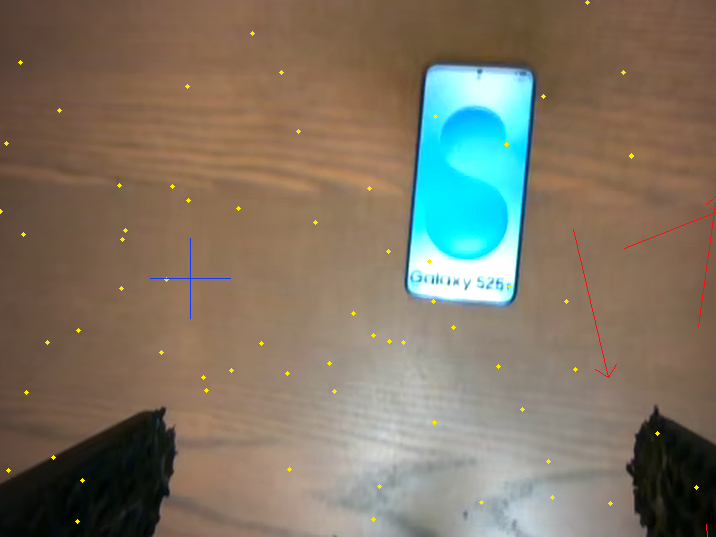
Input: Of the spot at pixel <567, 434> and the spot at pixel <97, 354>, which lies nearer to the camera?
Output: The spot at pixel <567, 434>.
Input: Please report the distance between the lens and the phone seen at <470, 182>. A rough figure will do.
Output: Around 317 mm.
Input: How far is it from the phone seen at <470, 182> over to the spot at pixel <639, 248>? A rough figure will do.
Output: Around 121 mm.
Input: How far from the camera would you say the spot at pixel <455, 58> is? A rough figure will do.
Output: Around 327 mm.
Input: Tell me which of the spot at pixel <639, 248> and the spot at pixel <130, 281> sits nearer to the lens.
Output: The spot at pixel <639, 248>.
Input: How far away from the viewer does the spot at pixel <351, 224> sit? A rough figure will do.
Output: Around 343 mm.
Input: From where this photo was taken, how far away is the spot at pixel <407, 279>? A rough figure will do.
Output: Around 329 mm.
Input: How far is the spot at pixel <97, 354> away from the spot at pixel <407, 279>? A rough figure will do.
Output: Around 242 mm.
